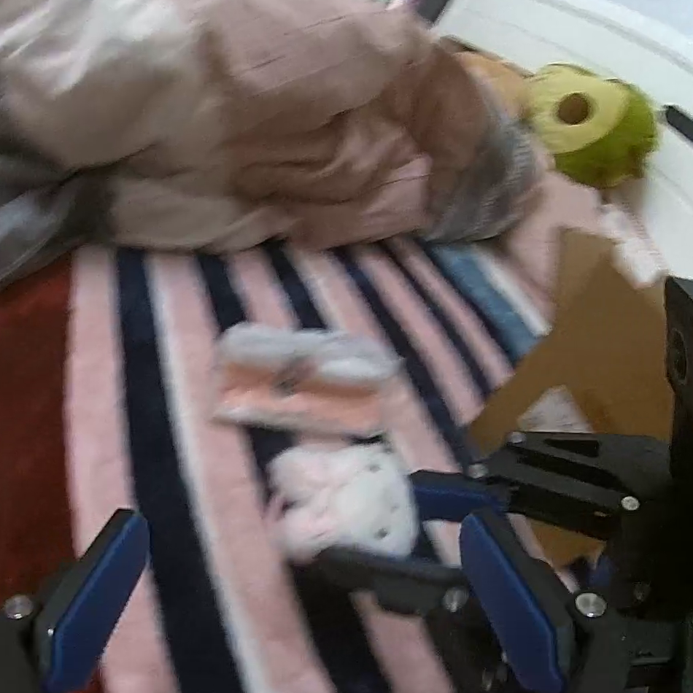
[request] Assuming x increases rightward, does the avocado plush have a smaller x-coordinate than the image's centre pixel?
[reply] No.
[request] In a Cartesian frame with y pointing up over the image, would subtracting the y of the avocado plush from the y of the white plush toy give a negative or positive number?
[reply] Negative.
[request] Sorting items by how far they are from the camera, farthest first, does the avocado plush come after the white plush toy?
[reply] No.
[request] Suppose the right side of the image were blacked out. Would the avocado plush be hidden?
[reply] Yes.
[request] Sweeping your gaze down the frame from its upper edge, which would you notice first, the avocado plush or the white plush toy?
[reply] The avocado plush.
